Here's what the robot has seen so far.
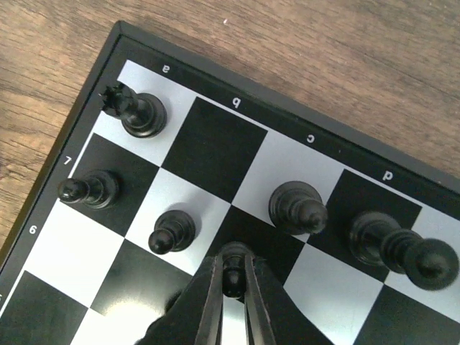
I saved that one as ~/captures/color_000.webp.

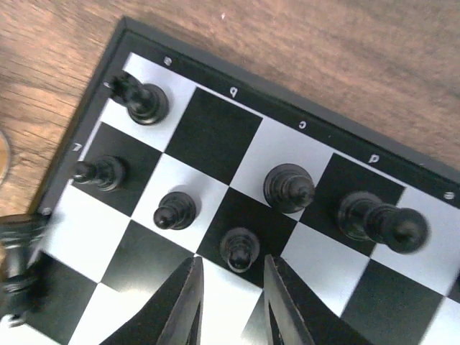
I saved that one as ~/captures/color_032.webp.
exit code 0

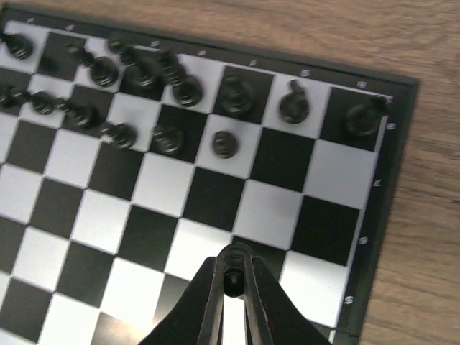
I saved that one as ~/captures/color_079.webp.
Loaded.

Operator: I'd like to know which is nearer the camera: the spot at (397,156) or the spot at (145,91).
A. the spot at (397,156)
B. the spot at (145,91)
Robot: A
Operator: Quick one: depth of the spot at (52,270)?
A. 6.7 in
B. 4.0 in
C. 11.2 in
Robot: A
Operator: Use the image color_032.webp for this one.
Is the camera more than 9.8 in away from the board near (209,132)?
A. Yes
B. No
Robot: B
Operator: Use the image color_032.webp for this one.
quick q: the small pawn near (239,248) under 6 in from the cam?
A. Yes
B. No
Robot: A
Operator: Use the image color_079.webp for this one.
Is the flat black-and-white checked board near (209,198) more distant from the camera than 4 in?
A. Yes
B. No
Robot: A
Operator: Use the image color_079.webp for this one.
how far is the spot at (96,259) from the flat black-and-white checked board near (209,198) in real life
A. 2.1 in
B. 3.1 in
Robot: B
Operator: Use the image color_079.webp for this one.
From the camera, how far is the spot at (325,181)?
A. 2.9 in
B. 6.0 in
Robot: B
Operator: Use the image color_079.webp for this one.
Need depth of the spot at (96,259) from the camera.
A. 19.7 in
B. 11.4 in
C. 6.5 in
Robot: C
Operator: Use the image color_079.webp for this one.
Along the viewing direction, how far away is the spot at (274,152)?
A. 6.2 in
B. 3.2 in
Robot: A
